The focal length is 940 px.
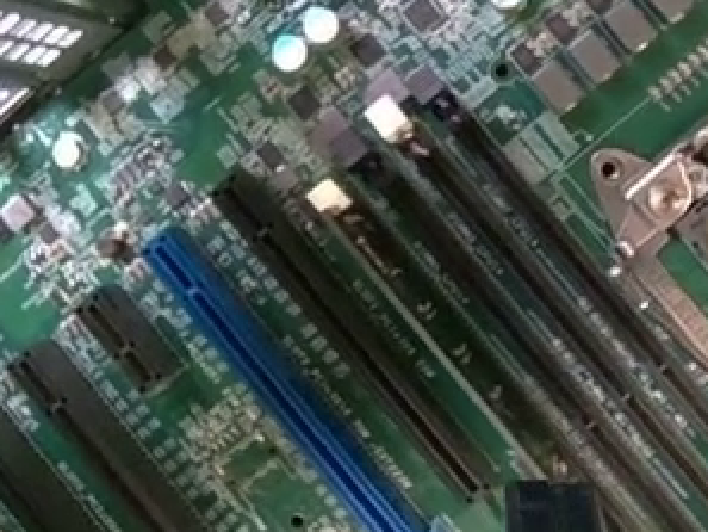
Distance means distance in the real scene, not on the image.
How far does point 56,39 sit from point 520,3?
99 millimetres

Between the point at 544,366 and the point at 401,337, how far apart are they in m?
0.033

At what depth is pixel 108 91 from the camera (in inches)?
8.83

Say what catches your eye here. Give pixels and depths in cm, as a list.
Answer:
- motherboard (501,1): 19.7 cm

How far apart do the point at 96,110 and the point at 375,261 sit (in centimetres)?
7.5

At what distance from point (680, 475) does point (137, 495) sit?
0.122m

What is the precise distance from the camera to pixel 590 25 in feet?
0.661

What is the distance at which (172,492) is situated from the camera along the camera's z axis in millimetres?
231

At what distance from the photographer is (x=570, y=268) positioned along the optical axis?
205mm

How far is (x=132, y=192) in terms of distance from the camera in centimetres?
22.6

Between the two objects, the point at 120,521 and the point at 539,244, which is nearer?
the point at 539,244

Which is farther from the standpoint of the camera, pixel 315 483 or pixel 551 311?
pixel 315 483

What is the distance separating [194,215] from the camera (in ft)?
0.736

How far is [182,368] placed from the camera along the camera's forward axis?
229 mm

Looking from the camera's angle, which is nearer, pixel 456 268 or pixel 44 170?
pixel 456 268

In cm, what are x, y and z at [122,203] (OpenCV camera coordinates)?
(-5.3, -1.5, 22.6)

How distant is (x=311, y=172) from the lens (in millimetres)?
218

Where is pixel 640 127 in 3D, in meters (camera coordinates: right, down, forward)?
(0.064, -0.031, 0.203)
